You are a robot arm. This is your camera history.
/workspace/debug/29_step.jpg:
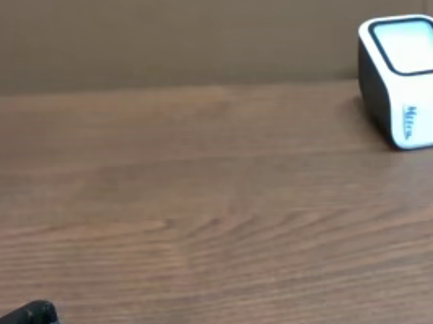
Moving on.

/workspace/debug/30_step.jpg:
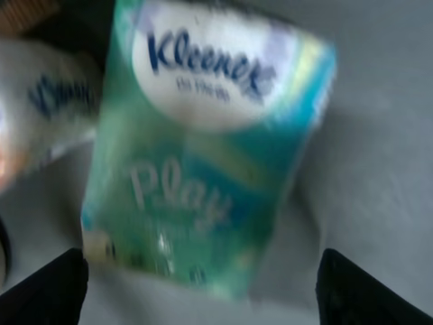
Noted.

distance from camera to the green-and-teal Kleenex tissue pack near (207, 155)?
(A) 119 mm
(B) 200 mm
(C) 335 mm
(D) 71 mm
(D)

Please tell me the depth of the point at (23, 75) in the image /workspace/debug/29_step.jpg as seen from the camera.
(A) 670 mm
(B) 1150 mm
(A)

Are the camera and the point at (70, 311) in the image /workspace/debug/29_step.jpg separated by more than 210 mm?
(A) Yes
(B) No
(A)

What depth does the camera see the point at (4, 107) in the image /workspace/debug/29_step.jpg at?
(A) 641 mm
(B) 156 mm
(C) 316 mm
(A)

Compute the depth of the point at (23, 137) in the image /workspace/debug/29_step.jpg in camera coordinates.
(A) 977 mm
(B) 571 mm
(B)

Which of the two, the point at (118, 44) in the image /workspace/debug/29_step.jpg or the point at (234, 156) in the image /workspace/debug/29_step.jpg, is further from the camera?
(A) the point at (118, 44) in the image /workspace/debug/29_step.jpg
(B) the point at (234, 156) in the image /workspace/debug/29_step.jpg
(A)

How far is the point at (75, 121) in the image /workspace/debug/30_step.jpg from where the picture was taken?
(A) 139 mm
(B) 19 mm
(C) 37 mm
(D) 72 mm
(D)

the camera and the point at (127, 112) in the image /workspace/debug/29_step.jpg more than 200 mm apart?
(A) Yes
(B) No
(A)

